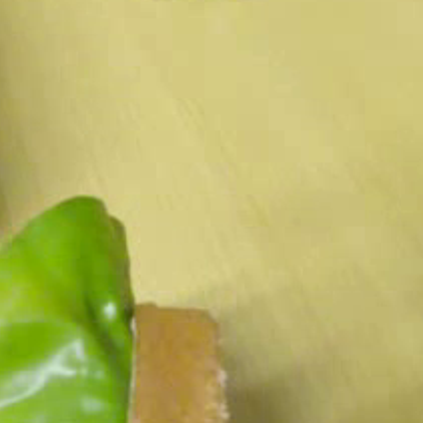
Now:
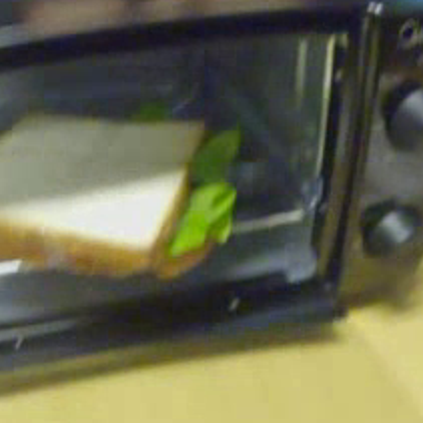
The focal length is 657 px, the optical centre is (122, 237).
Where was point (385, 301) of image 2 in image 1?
out of view
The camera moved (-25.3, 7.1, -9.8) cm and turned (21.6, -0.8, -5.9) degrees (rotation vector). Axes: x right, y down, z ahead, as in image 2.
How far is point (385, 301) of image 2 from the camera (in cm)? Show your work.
Same point in image 1: out of view, so can't triangulate
Estimated depth ≈ 36.7 cm
